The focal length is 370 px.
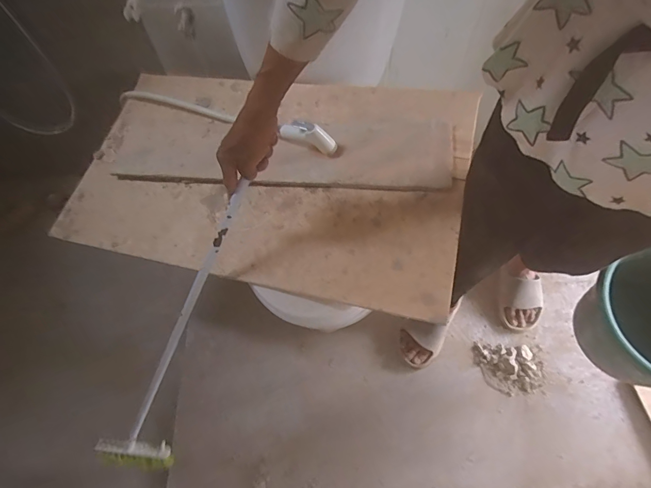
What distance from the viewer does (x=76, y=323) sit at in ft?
3.595

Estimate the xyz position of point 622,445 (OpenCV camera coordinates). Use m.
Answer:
(0.706, 0.478, 0.884)

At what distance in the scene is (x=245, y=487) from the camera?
0.851 meters

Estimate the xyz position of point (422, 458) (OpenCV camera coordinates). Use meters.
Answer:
(0.229, 0.506, 0.877)

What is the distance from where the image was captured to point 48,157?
1.110 meters

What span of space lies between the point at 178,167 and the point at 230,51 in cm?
46.8

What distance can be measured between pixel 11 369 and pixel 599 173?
136.6 centimetres

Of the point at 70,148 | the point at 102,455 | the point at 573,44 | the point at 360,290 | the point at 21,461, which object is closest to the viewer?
the point at 573,44

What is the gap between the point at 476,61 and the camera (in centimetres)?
96.8

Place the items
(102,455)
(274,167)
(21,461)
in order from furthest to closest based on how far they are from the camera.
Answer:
(21,461)
(102,455)
(274,167)

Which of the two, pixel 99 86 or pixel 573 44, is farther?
pixel 99 86

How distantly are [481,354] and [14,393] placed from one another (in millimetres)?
1236

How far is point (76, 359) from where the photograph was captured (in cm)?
105.5

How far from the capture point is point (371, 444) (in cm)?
89.4

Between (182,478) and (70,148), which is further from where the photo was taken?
(70,148)

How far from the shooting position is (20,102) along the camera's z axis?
37.94 inches

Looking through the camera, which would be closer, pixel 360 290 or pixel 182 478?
pixel 360 290

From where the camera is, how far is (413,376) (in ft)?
3.197

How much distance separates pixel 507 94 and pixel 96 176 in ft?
2.678

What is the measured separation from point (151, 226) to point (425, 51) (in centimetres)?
76.7

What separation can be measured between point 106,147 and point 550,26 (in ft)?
2.860

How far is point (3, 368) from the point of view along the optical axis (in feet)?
3.312

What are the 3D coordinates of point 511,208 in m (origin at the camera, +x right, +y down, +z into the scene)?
(0.276, -0.052, 0.552)
